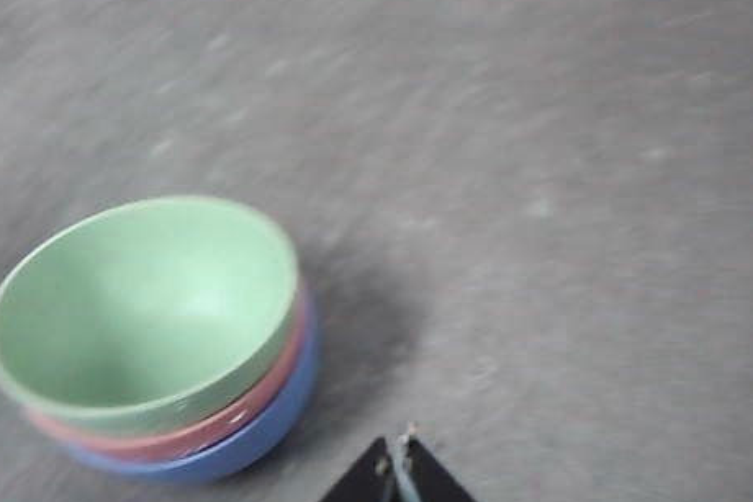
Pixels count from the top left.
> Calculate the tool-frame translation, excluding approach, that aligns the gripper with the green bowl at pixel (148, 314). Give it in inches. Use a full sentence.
The gripper should go 5.8 inches to the left and 3.4 inches down.
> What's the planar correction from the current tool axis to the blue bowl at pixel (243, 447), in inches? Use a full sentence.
It's 3.0 inches to the left and 4.9 inches down in the gripper's frame.
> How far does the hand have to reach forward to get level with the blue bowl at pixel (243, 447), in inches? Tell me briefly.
8.1 inches.
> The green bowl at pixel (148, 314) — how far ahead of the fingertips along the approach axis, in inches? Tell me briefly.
It's 11.6 inches.
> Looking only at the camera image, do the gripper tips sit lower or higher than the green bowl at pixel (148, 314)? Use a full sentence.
In the camera image, the gripper tips appear lower than the green bowl at pixel (148, 314).
